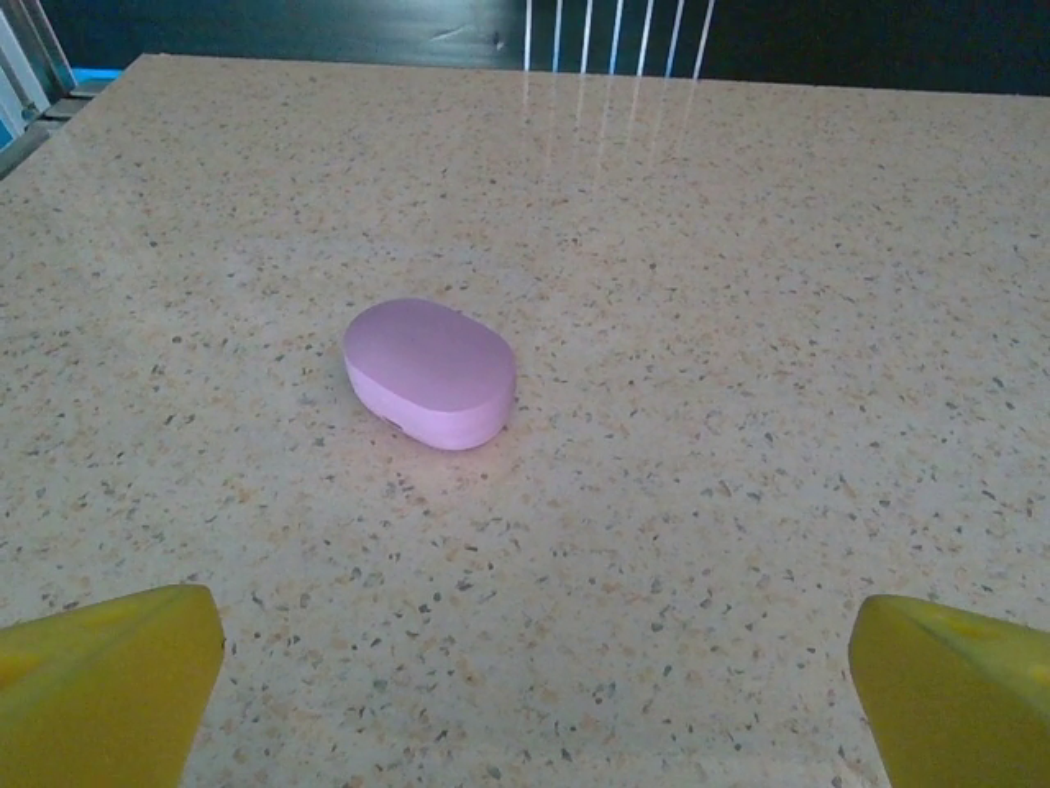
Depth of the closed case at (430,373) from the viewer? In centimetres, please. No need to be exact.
About 20 cm from the camera.
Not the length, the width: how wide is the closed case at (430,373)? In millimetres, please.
Around 60 mm, I'd say.
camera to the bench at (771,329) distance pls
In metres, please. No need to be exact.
Roughly 0.25 m from the viewpoint.
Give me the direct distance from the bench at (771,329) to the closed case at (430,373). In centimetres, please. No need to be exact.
Around 14 cm.
